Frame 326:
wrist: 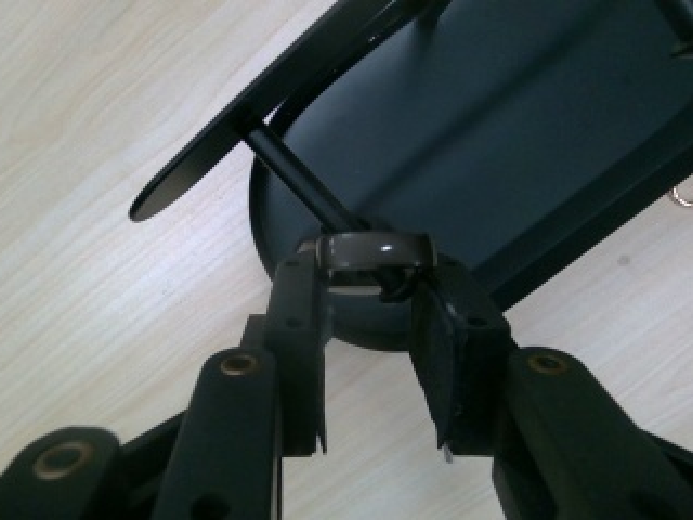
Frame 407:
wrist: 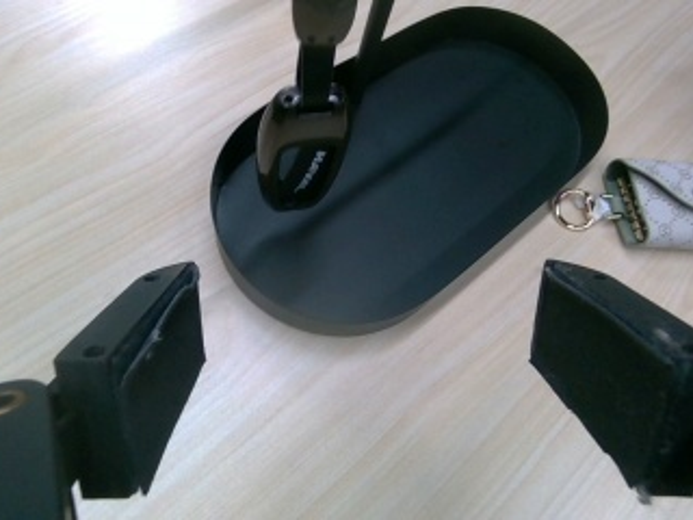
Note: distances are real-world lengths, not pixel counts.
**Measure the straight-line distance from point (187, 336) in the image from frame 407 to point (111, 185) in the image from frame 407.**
About 9.1 in

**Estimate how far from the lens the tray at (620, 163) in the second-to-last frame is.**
About 10.2 in

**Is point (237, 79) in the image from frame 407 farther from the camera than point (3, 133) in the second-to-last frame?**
Yep

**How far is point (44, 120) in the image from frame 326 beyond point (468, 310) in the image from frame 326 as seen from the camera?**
About 6.5 in

